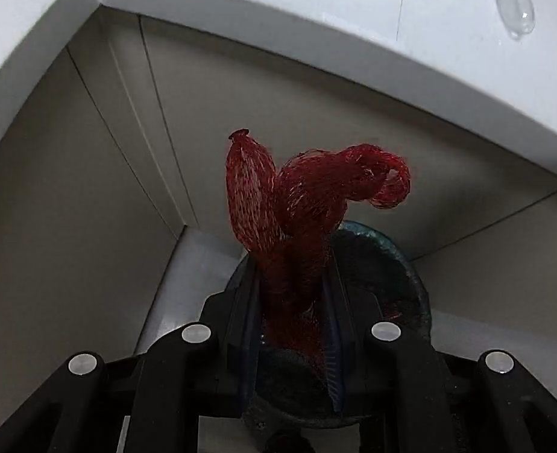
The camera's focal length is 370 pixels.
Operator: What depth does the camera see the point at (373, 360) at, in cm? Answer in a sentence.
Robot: Its depth is about 7.6 centimetres.
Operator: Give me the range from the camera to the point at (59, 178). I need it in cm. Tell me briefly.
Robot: Somewhere near 29.8 centimetres.
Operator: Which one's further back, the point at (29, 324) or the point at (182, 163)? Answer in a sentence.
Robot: The point at (182, 163) is deeper.
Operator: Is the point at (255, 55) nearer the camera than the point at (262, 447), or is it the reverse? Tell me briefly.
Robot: Closer: the point at (255, 55)
